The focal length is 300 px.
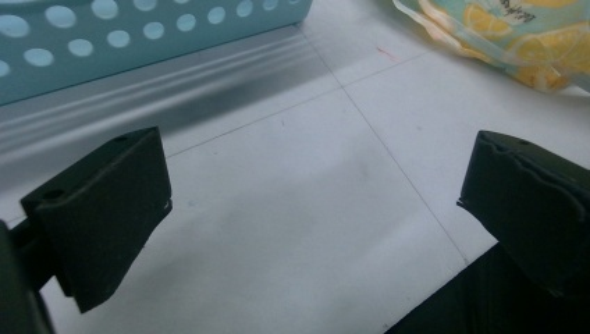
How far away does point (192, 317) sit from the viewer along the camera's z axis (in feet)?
0.369

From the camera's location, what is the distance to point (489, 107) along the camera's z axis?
183 millimetres

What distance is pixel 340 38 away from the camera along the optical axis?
185 millimetres

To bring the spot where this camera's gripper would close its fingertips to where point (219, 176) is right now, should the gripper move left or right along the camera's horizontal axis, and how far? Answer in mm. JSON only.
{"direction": "left", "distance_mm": 39}

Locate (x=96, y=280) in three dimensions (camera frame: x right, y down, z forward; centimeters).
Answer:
(-4.1, 2.3, 6.1)

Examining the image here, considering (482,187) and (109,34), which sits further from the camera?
(109,34)

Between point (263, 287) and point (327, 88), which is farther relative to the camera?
point (327, 88)

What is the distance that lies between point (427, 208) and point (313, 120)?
7.2 cm

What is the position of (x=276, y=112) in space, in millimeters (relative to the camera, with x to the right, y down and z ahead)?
(-10, -28, 156)

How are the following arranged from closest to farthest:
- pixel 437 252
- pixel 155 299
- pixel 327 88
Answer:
pixel 155 299 < pixel 437 252 < pixel 327 88

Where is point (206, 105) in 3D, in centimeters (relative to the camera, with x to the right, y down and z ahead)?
(-4.4, -3.1, 15.0)

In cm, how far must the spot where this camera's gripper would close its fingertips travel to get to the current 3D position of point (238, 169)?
4.5

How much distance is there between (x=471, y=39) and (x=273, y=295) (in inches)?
7.90

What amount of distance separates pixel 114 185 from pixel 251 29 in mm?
130

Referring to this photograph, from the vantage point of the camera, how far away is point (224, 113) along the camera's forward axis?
150mm

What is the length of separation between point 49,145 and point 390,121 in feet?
0.535

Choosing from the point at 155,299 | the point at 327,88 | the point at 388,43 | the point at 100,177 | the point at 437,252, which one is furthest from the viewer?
the point at 388,43

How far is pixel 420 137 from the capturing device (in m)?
0.165

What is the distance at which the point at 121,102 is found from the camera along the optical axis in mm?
143

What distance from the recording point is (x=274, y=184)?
0.140m

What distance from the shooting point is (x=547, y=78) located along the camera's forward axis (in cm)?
19.2

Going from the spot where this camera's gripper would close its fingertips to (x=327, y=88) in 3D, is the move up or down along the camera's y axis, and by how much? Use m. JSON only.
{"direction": "up", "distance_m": 0.039}

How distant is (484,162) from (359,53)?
0.126 meters

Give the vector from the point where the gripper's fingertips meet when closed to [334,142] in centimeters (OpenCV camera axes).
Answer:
(1.6, -0.8, 4.7)

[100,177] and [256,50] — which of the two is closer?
[100,177]

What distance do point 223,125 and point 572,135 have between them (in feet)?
0.692

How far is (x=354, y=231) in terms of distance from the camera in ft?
0.449
